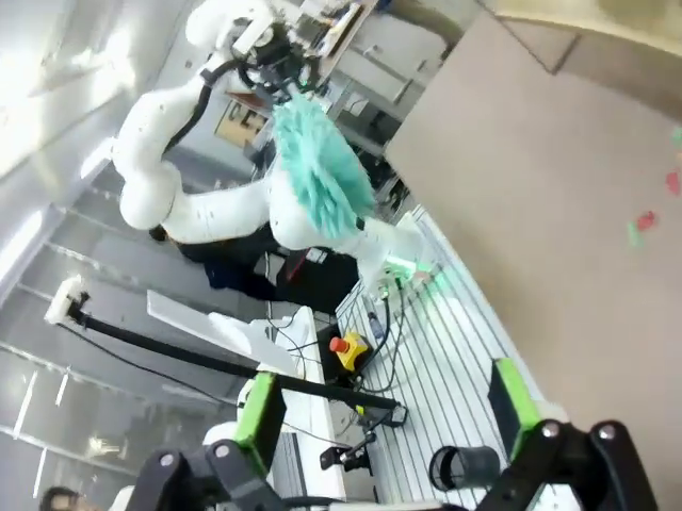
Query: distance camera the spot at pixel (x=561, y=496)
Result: Close to 40.7cm.
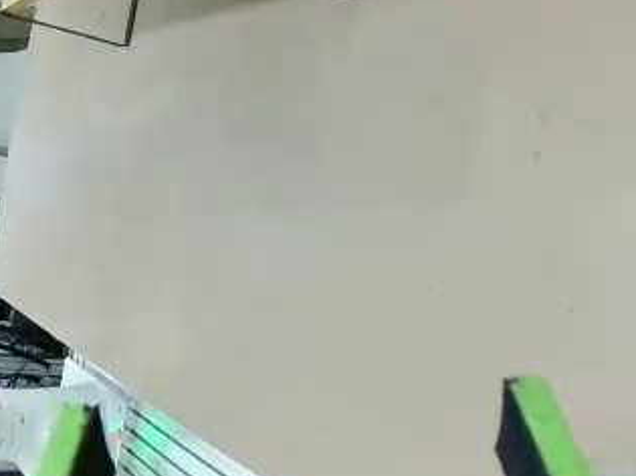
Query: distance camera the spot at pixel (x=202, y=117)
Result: Close to 67.2cm.
